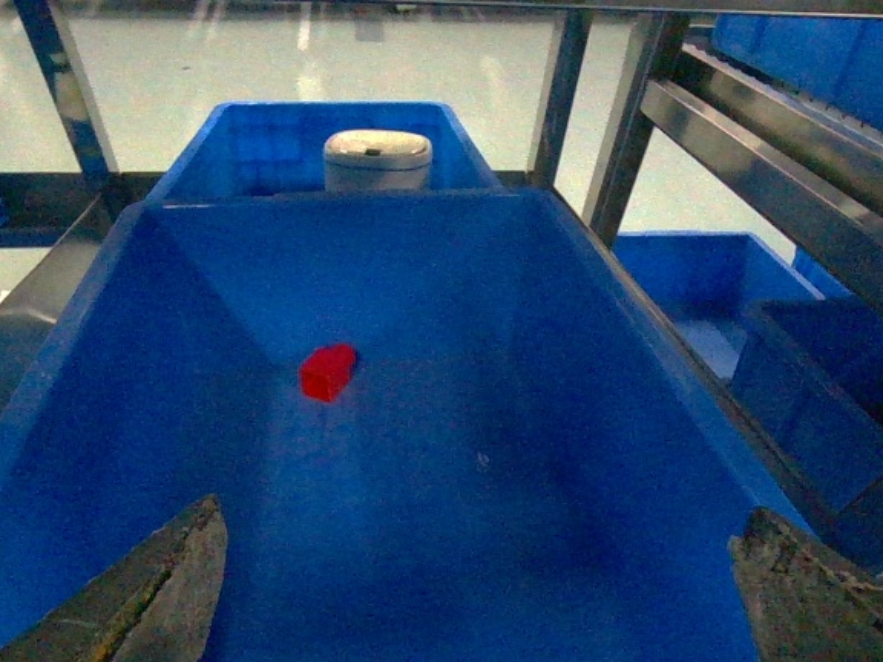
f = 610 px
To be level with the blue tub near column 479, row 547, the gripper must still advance 0.249 m.
